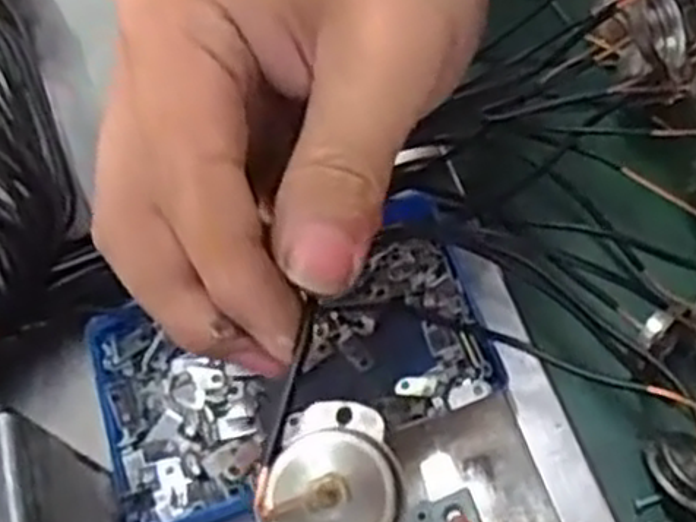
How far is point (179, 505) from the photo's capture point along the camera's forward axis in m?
0.29

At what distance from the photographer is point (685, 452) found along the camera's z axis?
28.6 centimetres

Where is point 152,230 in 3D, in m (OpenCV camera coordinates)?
(-0.041, -0.007, 0.213)

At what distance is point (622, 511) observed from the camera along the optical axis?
0.30 metres

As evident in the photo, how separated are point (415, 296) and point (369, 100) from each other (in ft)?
0.36

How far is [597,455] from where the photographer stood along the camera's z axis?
0.31 meters

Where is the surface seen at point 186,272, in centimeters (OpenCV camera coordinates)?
(-3.3, 0.2, 21.0)

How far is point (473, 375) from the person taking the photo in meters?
0.29

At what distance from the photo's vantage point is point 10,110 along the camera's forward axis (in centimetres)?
32.8

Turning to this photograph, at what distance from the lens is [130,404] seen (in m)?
0.31

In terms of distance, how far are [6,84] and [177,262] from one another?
0.16 meters

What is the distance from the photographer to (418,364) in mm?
299

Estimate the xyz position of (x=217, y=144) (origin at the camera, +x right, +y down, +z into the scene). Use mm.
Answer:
(-26, -24, 200)

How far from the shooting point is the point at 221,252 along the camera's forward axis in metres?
0.20
